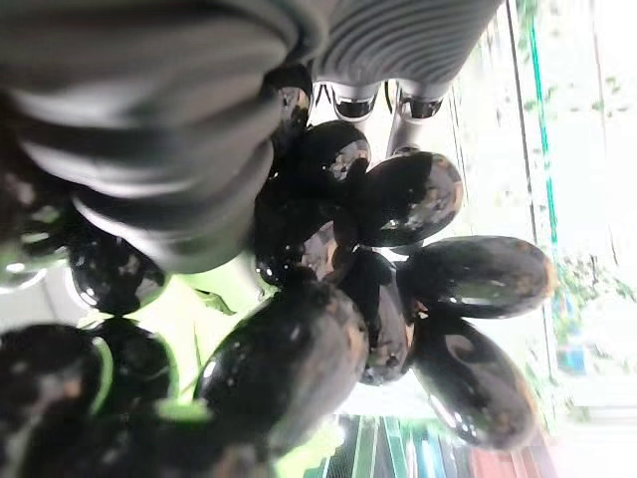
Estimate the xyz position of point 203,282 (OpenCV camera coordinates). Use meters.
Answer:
(-0.025, 0.007, 0.077)

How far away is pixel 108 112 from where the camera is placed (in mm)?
41

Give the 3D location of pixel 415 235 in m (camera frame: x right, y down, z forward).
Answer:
(0.028, -0.005, 0.079)

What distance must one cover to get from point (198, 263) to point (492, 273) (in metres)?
0.068

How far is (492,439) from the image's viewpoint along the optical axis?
0.231ft

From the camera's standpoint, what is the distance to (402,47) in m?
0.073

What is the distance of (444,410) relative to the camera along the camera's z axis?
7.7cm

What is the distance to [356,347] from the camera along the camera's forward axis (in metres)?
0.067

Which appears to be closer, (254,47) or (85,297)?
(254,47)

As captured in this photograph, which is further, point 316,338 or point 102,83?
point 316,338

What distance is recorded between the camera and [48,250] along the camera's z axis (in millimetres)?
65

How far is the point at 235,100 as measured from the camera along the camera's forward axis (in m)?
0.050

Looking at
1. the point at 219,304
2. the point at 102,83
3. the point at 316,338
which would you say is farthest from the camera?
the point at 219,304

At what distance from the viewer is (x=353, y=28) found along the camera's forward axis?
0.215 feet

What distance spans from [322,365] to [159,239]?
0.040 m

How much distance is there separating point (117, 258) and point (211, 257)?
2.0cm

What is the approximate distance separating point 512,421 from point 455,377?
0.045 ft

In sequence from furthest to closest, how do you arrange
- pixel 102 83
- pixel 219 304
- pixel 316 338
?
1. pixel 219 304
2. pixel 316 338
3. pixel 102 83

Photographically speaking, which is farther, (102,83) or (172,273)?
(172,273)

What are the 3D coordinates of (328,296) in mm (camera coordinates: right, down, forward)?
(5, 9, 66)

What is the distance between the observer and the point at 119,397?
6.4 centimetres

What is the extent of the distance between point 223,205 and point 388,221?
0.041m

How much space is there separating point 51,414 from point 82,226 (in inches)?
1.48
